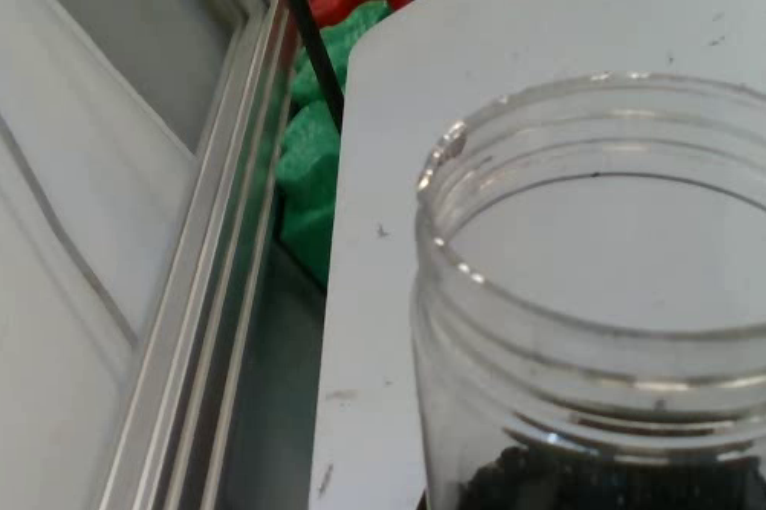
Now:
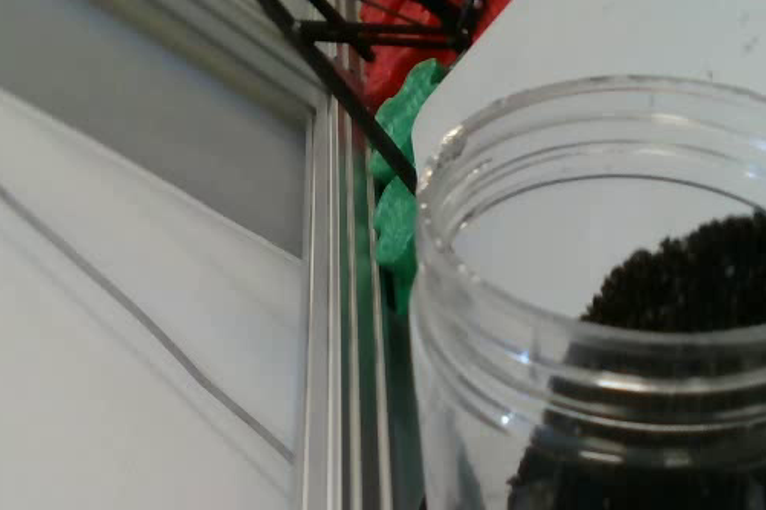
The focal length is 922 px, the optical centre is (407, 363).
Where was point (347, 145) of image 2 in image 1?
[273, 59]
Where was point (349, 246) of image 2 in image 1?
[250, 153]
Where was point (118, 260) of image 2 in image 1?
out of view
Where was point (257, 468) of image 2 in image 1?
[93, 342]
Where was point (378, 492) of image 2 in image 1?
[219, 397]
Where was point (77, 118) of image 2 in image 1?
out of view
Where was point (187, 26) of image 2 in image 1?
out of view
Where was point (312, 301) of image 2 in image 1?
[197, 195]
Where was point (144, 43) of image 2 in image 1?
out of view
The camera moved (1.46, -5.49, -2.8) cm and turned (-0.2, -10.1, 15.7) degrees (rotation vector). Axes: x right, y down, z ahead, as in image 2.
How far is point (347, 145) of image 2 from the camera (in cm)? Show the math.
Same point in image 1: (273, 59)
Lens distortion: small
With the camera's turn undone = (273, 59) rotated by (0.2, 10.1, -15.7) degrees = (358, 86)
Parallax in y = 86 − 145 = -59 px
Pixels from centre = 86 − 363 = -277 px
Depth = (focal length × move down − pixels from centre × move ahead) / parallax = (922 × (-5.49) − (-277) × (-2.8)) / (-59) = (-5061.78 − 775.6) / (-59) = -5837.38 / (-59) = 98.9 cm
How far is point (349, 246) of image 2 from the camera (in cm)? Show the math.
Same point in image 1: (250, 153)
Lens distortion: small
With the camera's turn undone = (250, 153) rotated by (0.2, 10.1, -15.7) degrees = (362, 181)
Parallax in y = 181 − 246 = -65 px
Pixels from centre = 181 − 363 = -182 px
Depth = (focal length × move down − pixels from centre × move ahead) / parallax = (922 × (-5.49) − (-182) × (-2.8)) / (-65) = (-5061.78 − 509.6) / (-65) = -5571.38 / (-65) = 85.7 cm
